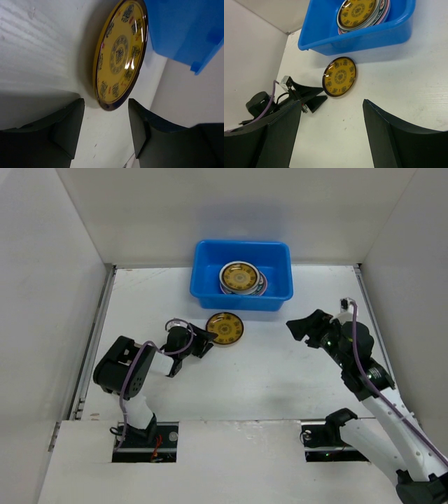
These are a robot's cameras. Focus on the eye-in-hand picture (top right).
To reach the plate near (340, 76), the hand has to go right.
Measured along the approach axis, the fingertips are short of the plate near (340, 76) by 26.4 cm.
